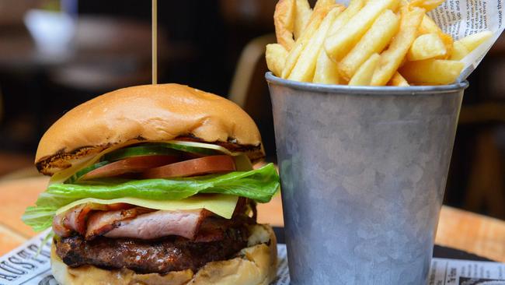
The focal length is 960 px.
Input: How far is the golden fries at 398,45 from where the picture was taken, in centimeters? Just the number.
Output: 42
